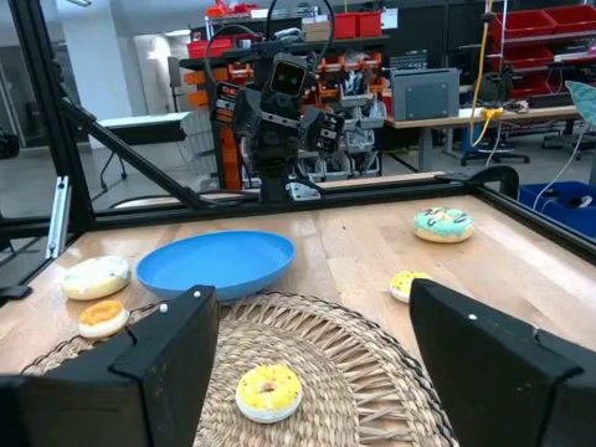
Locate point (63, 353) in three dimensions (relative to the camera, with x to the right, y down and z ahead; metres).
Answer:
(-0.224, 0.124, 0.370)

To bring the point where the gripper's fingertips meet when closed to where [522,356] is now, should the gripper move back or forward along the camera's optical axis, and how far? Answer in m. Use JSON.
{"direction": "back", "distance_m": 0.043}

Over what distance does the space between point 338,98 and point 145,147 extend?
123.4 cm

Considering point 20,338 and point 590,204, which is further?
point 590,204

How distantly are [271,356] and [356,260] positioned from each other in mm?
224

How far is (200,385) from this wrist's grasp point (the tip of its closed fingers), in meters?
0.039

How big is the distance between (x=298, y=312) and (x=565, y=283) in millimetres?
289

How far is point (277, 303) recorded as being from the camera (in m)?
0.434

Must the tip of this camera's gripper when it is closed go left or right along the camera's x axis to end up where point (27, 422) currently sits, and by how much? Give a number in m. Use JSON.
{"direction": "left", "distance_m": 0.029}

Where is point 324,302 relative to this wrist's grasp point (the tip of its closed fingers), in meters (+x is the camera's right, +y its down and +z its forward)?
(0.023, 0.064, 0.320)

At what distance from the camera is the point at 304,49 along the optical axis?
235.0 centimetres

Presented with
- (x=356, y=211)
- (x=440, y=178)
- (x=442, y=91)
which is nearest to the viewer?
(x=356, y=211)

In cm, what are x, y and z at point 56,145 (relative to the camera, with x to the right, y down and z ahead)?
(-40.9, -13.1, 65.8)

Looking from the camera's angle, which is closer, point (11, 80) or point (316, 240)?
point (316, 240)

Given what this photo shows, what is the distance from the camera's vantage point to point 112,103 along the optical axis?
4389 millimetres

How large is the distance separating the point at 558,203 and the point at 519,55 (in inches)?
62.98

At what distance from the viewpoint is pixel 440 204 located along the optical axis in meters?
0.718

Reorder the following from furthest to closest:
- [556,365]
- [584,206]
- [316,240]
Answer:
1. [584,206]
2. [316,240]
3. [556,365]

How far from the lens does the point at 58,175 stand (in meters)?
0.666

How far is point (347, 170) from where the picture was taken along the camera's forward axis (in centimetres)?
239.5

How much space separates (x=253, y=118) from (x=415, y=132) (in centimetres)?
260.0

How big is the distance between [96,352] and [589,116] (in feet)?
1.326

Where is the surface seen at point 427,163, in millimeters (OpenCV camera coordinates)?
(823, -384, 2609)

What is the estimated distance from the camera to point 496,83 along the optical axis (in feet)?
8.707

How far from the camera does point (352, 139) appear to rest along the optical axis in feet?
7.679

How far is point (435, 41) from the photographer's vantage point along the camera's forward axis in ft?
14.771

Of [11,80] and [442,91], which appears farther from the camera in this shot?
[11,80]
